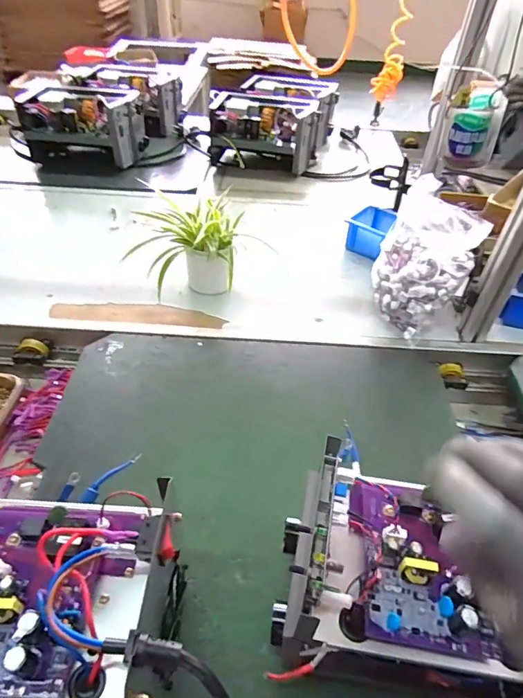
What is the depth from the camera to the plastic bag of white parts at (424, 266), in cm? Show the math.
Edge pixels: (455, 205), (393, 326)
Actual span across the view ≈ 24.0 cm
Span in pixels = √((455 − 393)² + (326 − 205)²) = 136 px
Focal length ≈ 440 px
Distance from the camera = focal length × actual span ÷ span in pixels = 440 × 24.0 ÷ 136 = 77.6 cm
